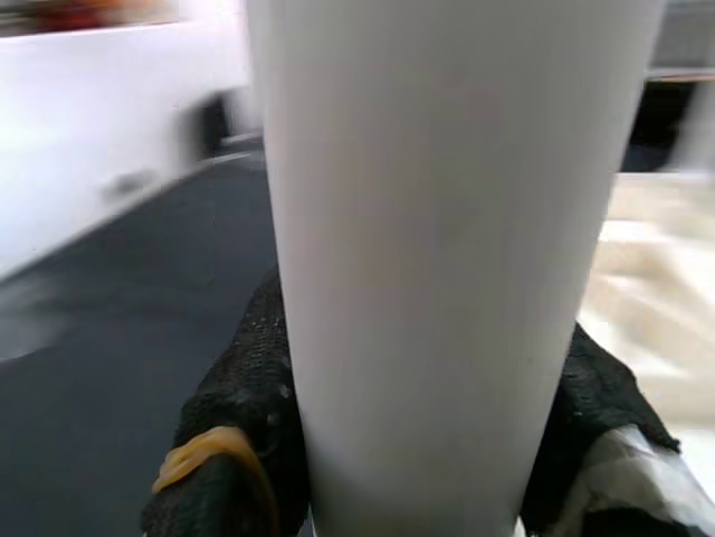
Q: How far off is the leg at <436, 223> from the point at <345, 41> in inches? Number only.
A: 0.8
Q: How far off is the point at <677, 351> from the point at <627, 291> in inches? Number only.
A: 2.3
Q: How far off is the point at <665, 231> from the point at <417, 222> in inches? Number only.
A: 15.5
Q: How far off is the point at <348, 453> from the point at <537, 209> in inches? Number only.
A: 1.4
Q: In this photo, does the point at <665, 231> lie less than 30in from the point the shot was taken from? Reply YES or NO.
A: YES
Q: Check whether the distance from the camera to the leg at <436, 223> is below 4in. Reply YES or NO.
A: YES
